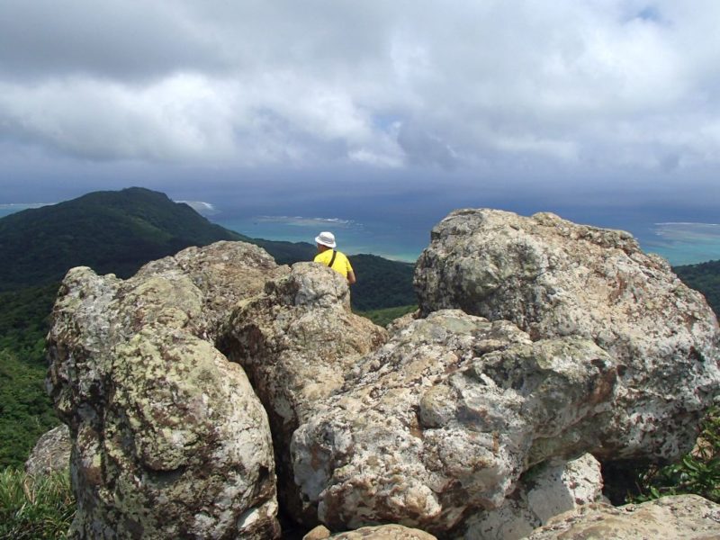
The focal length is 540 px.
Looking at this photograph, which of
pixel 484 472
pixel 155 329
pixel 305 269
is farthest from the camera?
pixel 305 269

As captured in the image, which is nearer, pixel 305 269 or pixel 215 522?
pixel 215 522

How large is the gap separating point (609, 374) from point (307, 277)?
406cm

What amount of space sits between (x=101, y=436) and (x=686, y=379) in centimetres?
727

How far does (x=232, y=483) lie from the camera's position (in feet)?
19.2

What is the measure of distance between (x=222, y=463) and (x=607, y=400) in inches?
167

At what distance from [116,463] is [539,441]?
4.61m

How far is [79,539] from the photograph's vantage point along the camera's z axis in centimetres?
638

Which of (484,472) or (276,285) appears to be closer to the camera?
(484,472)

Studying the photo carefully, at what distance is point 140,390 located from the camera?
19.4 feet

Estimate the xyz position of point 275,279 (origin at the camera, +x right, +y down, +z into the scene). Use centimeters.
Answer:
(-127, 14, 820)

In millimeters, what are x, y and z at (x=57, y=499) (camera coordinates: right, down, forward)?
(-5495, 4172, 9859)

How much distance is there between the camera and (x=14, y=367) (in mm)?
53656

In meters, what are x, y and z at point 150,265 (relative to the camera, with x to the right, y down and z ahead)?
(-3.97, -0.09, 10.30)

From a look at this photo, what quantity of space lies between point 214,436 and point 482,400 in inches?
113

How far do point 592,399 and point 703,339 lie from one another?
8.44 feet

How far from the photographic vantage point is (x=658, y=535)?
4.53m

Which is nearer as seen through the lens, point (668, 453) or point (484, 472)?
point (484, 472)

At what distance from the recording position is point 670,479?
7.27 meters

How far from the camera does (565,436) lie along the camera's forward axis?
612cm

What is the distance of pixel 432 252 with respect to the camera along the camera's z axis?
9.02m

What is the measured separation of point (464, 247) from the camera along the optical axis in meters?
8.30

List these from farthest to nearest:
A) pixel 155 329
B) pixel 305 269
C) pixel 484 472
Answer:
pixel 305 269 → pixel 155 329 → pixel 484 472
